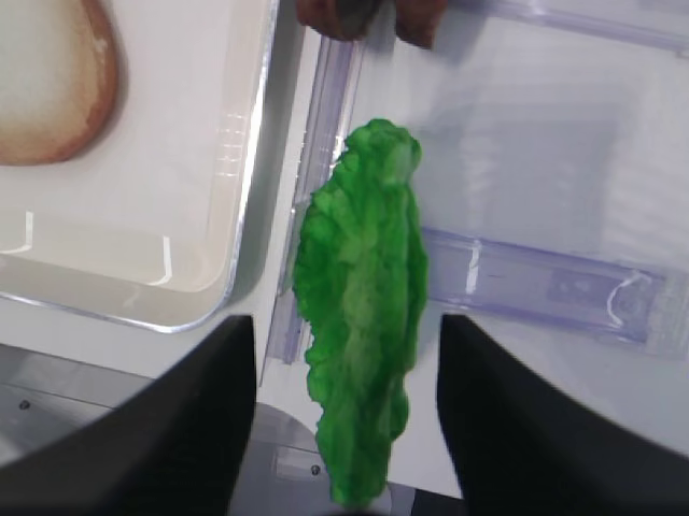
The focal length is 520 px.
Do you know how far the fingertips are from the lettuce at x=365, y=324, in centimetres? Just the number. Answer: 3
